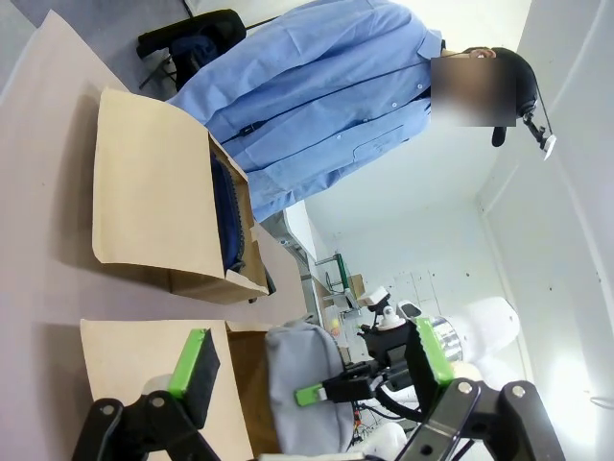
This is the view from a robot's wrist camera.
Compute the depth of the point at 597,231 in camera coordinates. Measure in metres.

Maybe 2.161m.

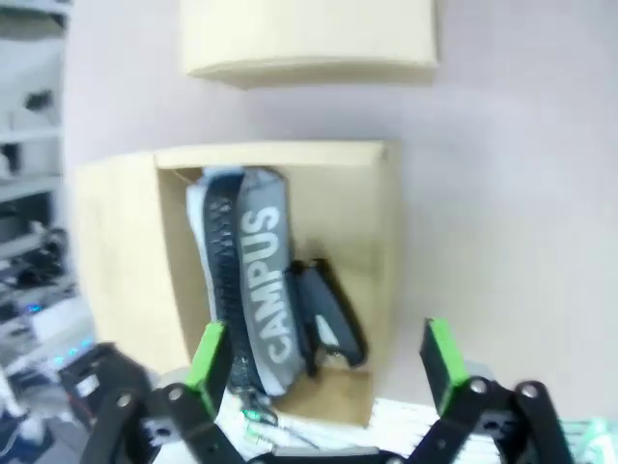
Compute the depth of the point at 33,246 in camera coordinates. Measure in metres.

Maybe 1.643m.

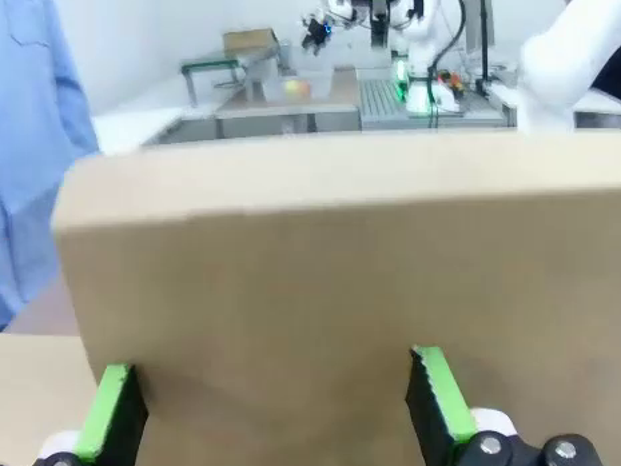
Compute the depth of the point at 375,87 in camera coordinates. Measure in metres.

Maybe 2.311m.

